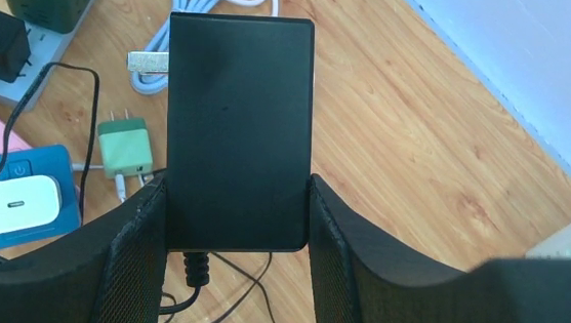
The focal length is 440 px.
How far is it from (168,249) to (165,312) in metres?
0.251

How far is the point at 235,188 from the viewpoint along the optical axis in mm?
131

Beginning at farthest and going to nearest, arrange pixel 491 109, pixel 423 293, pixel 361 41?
pixel 491 109 > pixel 361 41 > pixel 423 293

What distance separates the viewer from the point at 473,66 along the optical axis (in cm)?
60.6

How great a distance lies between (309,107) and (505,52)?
0.535 m

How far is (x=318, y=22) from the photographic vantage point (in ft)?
1.709

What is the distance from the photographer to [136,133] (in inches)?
14.72

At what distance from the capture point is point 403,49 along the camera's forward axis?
554 millimetres

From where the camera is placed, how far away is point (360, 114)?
49.9 centimetres

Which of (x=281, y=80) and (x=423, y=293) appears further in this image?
(x=281, y=80)

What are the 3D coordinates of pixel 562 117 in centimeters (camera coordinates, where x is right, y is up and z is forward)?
(35.0, 5.7, 57.6)

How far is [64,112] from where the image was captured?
1.263 ft

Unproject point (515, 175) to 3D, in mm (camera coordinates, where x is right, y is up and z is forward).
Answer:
(274, -16, 547)

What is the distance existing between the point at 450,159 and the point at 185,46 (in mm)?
452

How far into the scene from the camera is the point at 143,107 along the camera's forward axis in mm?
412

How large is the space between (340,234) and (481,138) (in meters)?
0.508

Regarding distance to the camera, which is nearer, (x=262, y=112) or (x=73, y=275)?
(x=73, y=275)

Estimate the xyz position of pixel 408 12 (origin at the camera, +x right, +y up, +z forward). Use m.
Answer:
(0.162, 0.196, 0.578)

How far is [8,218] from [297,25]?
0.652ft

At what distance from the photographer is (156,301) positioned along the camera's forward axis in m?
0.118

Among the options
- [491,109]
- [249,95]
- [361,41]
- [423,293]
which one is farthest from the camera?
[491,109]

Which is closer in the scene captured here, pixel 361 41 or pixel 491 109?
pixel 361 41

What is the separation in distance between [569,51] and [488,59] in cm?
9.5
